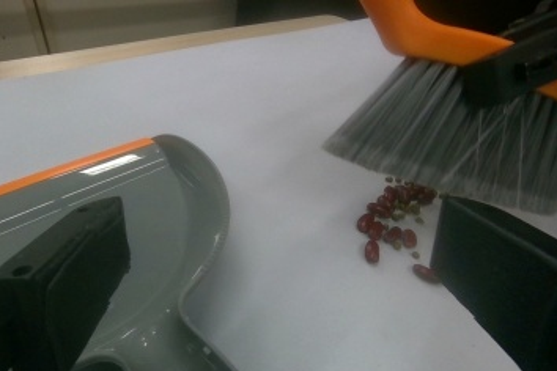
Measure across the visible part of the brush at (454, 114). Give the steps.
Actual span: about 7.5 cm
Opposite edges: (440, 190), (470, 30)
Apparent span = sqrt((470 - 440)^2 + (190 - 30)^2) = 163 px
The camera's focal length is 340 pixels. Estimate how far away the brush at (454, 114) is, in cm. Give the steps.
Depth = focal length * actual span / apparent span = 340 * 7.5 / 163 = 15.6 cm
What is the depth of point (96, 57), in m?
0.415
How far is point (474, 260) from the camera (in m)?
0.073
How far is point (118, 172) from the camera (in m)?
0.227
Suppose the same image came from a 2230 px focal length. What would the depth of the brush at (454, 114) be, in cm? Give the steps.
Depth = focal length * actual span / apparent span = 2230 * 7.5 / 163 = 102.6 cm
